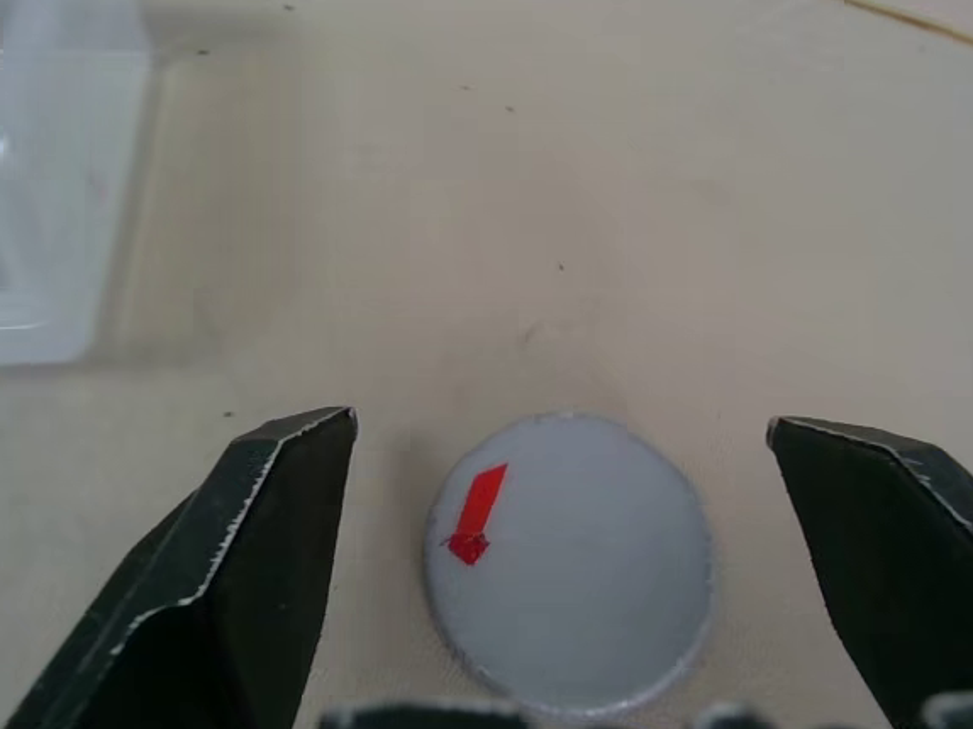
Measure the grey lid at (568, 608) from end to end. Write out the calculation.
Physical span: about 4.8 cm
Edges: (568, 416), (568, 714)
Span in the image = 714 - 416 = 298 px
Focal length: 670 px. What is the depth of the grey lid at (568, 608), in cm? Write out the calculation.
Depth = focal length * physical span / span in the image = 670 * 4.8 / 298 = 10.8 cm
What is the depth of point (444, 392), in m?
0.125
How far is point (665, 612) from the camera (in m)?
0.103
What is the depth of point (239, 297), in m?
0.132
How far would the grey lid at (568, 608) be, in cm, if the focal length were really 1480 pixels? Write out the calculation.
Depth = focal length * physical span / span in the image = 1480 * 4.8 / 298 = 23.8 cm
